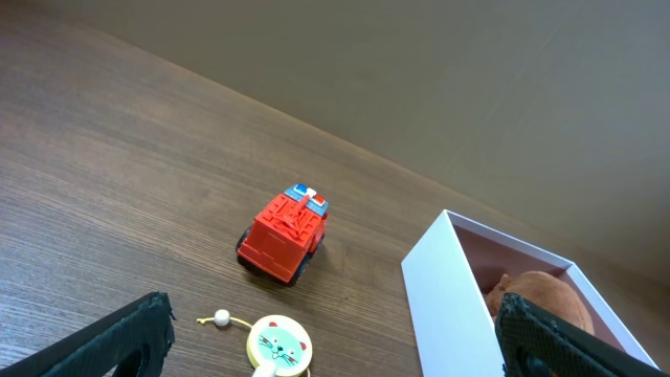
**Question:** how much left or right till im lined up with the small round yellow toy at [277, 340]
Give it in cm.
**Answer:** left: 4.3 centimeters

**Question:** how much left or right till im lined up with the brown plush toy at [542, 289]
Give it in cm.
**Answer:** right: 21.2 centimeters

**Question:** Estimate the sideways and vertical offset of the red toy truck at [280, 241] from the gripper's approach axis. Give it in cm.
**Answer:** left: 4.4 centimeters, then down: 8.4 centimeters

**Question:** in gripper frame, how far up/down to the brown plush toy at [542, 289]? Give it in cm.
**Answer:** down: 17.2 centimeters

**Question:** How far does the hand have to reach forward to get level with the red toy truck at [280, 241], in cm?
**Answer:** 15.3 centimeters

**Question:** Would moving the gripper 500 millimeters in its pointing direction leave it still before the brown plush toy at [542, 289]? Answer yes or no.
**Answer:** no

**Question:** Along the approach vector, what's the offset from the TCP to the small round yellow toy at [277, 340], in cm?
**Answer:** 10.9 centimeters

